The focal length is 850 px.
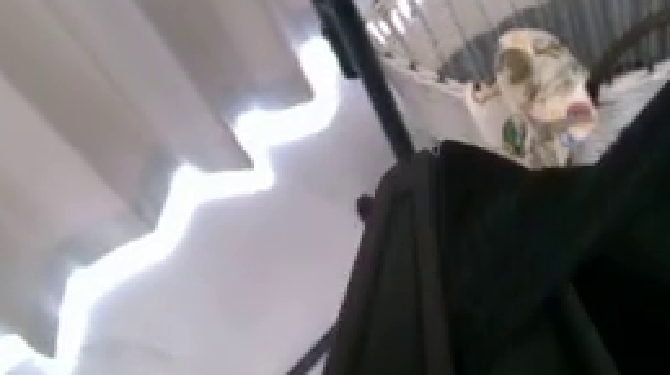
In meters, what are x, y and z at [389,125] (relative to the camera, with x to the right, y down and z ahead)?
(0.060, -0.066, 0.904)

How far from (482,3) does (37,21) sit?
1.953ft

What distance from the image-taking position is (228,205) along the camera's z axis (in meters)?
1.404

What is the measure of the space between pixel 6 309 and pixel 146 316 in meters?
0.204

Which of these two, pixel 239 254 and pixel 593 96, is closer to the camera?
pixel 593 96

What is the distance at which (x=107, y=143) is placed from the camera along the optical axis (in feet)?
4.271

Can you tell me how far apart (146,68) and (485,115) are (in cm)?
66.9

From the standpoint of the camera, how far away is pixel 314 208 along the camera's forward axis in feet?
4.404

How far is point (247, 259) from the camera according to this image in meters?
1.325

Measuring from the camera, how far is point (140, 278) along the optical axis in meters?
1.366

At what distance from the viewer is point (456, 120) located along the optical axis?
81.3cm

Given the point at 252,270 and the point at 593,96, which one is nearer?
the point at 593,96

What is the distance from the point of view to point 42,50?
1.168 m

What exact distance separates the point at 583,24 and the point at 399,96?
0.303 m

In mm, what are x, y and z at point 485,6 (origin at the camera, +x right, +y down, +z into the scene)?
(179, -213, 987)

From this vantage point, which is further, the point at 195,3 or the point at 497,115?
the point at 195,3

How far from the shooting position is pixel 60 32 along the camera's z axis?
3.872ft

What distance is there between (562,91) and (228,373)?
2.355ft

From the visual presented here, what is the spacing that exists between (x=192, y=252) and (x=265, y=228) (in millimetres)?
125

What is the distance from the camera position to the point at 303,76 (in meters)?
1.461

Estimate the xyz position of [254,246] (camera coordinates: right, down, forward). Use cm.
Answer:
(-12.3, 9.6, 133.3)
